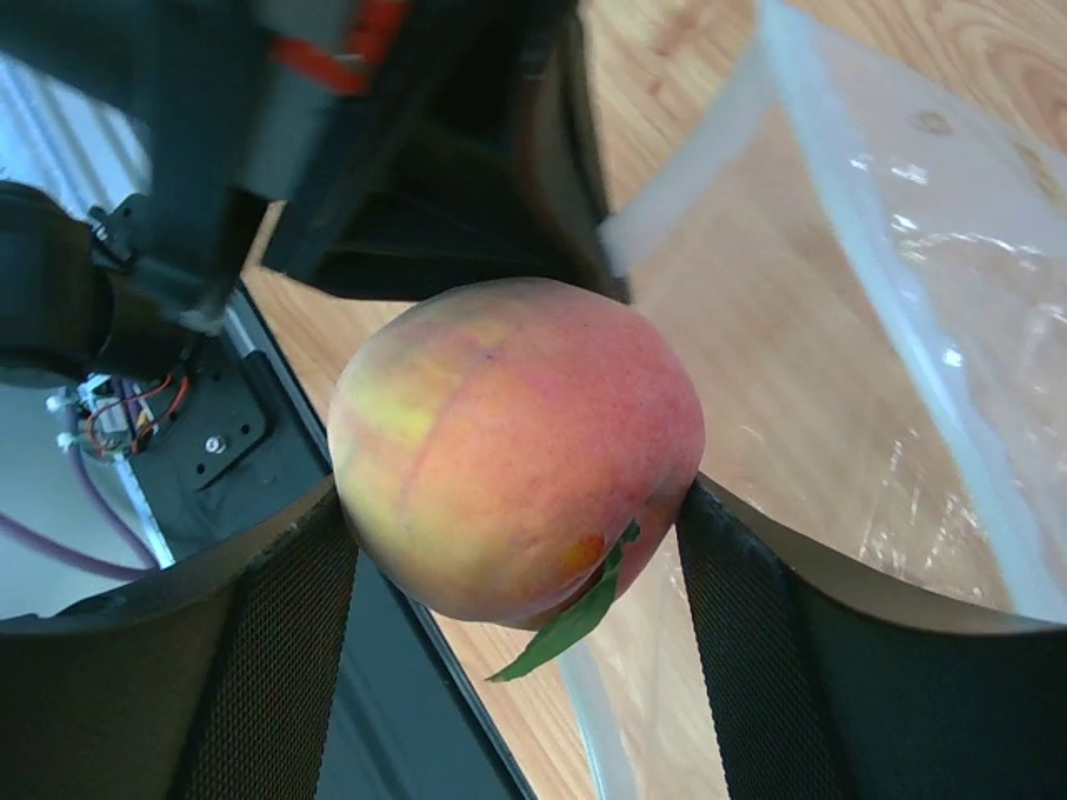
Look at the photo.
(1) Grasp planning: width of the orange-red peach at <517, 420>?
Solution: Probably around 0.067 m.
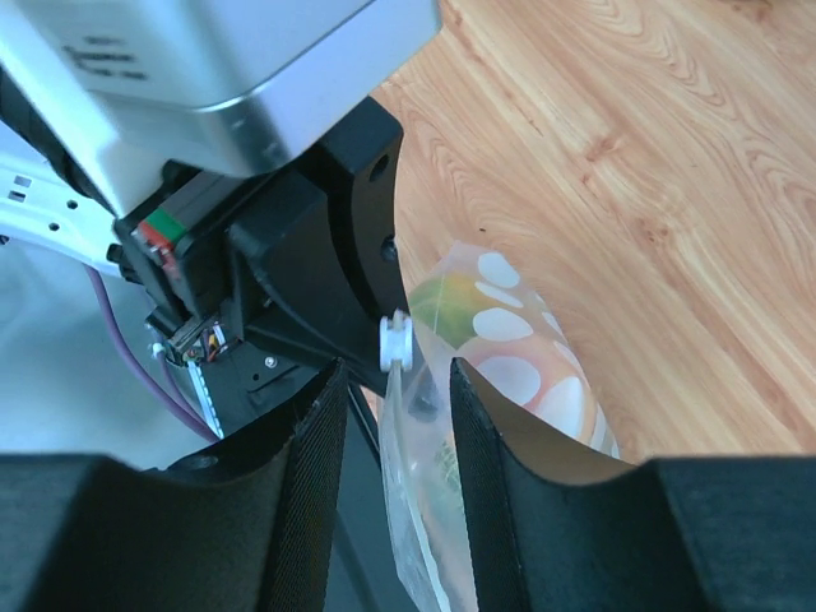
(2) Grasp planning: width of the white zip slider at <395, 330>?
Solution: Probably around 0.011 m.
